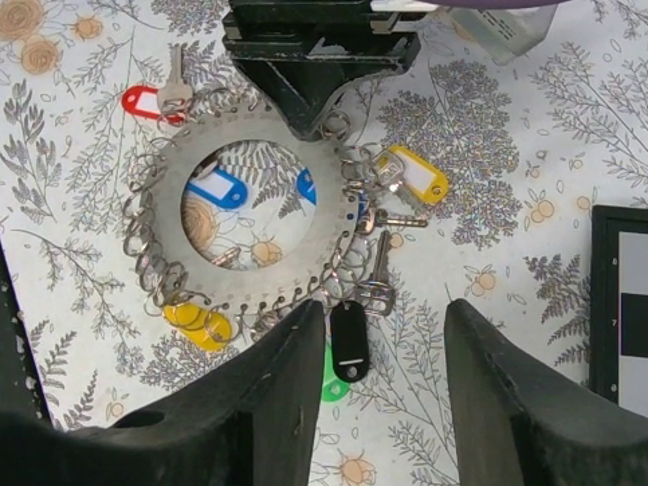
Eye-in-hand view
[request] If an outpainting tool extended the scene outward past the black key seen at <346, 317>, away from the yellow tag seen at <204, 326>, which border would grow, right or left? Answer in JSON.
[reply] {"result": "right"}
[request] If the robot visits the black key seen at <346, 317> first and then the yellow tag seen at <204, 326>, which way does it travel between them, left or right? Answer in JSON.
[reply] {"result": "left"}
